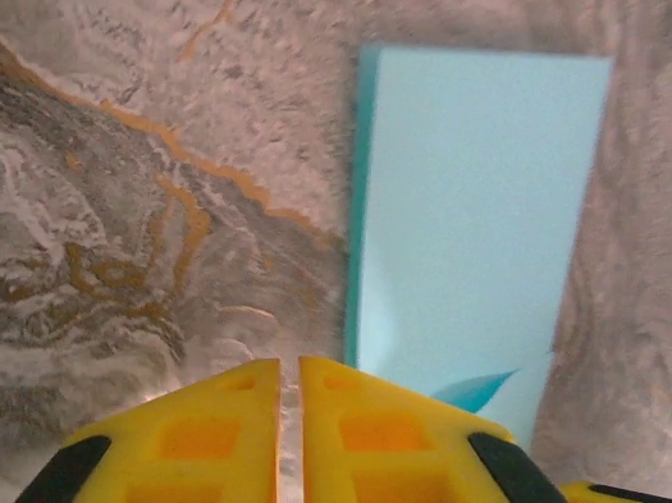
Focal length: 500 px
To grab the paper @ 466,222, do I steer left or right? right
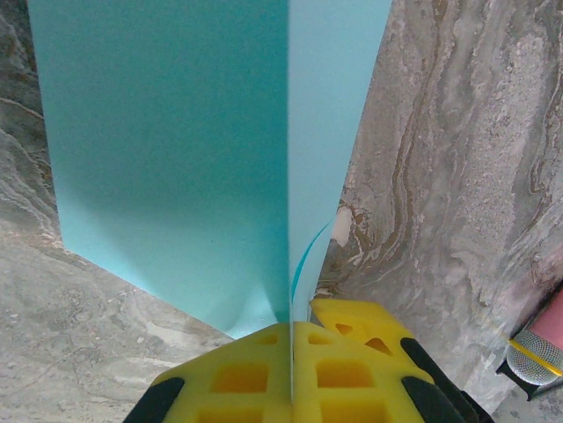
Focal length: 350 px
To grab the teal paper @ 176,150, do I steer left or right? left
